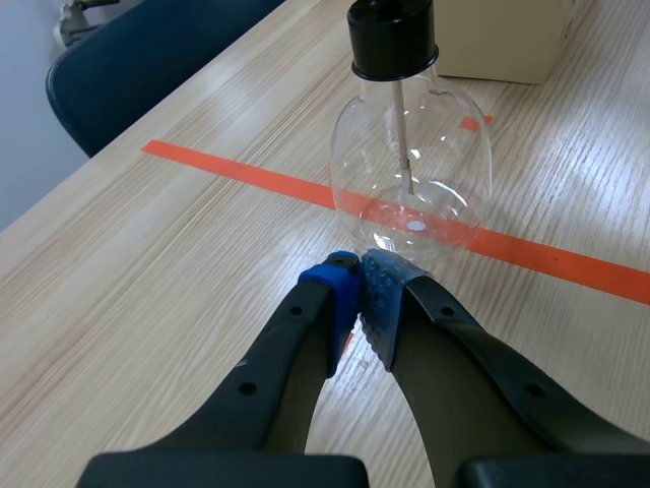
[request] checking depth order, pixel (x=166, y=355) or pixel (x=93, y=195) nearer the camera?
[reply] pixel (x=166, y=355)
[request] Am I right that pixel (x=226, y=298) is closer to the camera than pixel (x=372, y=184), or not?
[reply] no
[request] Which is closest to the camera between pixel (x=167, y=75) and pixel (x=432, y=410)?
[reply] pixel (x=432, y=410)
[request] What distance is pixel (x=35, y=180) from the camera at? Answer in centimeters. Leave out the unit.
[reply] 166.2
